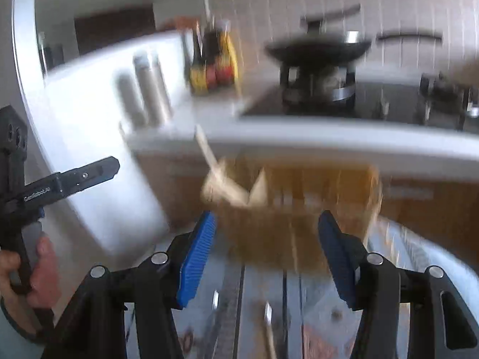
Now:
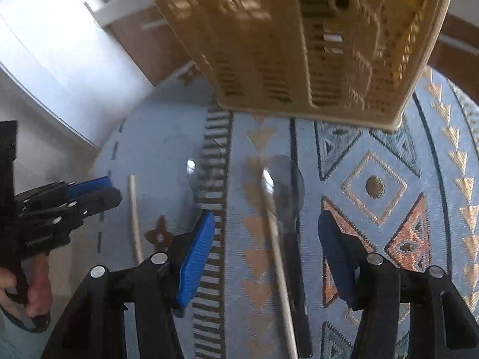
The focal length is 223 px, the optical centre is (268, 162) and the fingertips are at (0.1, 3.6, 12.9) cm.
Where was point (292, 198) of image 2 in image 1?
[283, 324]
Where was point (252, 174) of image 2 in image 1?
[257, 308]
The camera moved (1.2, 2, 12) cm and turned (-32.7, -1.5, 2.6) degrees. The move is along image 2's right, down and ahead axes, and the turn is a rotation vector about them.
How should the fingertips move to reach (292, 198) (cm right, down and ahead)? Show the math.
In image 1: (283, 324)
Lens distortion: too large to triangulate
Estimated depth ≈ 17.6 cm
Right of the camera = (x - centre x) · depth / focal length = (292 - 268) · 17.6 / 223 = 1.9 cm
Down from the camera = (y - centre y) · depth / focal length = (198 - 162) · 17.6 / 223 = 2.8 cm
From the fingertips = (right, down, depth) - fingertips = (1.9, 2.8, 17.6) - (0.1, 3.6, 12.9) = (1.8, -0.8, 4.7) cm
If I closed now, would that point be between the fingertips? no
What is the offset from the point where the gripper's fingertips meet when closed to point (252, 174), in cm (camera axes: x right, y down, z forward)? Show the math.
In image 1: (257, 308)
Lens distortion: large, but it has little effect on this depth
Corrected for the turn = (257, 308) rotated by (32.7, 1.5, -2.6) degrees = (267, 164)
Disparity in x = 267 - 252 = 15 px
Pixels from centre = 267 - 268 = -1 px
Depth = (focal length · move right - pixels from centre · move ahead) / disparity = (223 · 1.2 - (-1) · 12) / 15 = (267.6 - (-12)) / 15 = 279.6 / 15 = 18.6 cm
Right of the camera = (x - centre x) · depth / focal length = (252 - 268) · 18.6 / 223 = -1.3 cm
Down from the camera = (y - centre y) · depth / focal length = (174 - 162) · 18.6 / 223 = 1.0 cm
From the fingertips = (right, down, depth) - fingertips = (-1.3, 1.0, 18.6) - (0.1, 3.6, 12.9) = (-1.4, -2.6, 5.7) cm
If I closed now, would that point be between the fingertips? no
